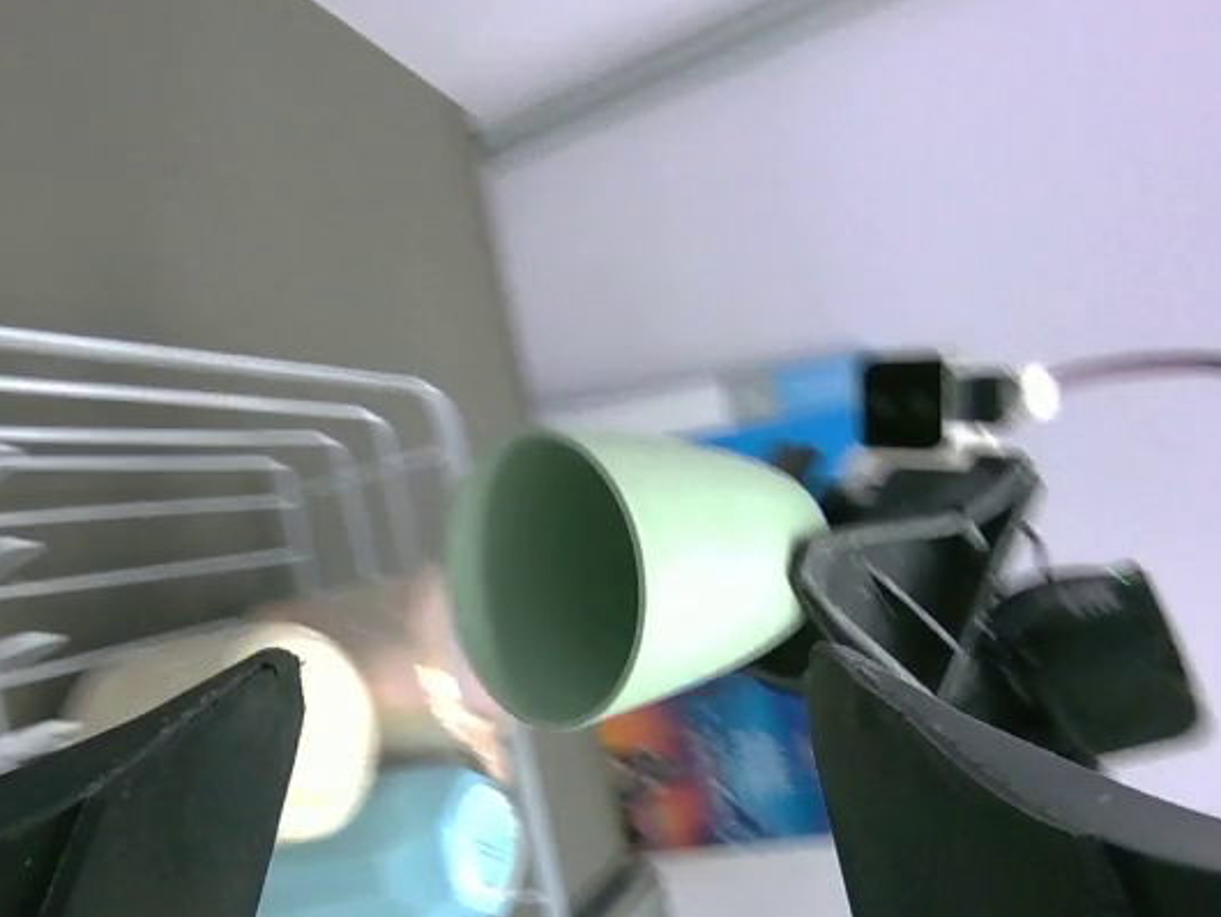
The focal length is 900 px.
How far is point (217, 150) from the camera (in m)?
0.526
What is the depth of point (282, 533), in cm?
50.7
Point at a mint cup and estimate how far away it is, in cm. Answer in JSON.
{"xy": [616, 565], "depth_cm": 26.8}
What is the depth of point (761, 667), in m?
0.336
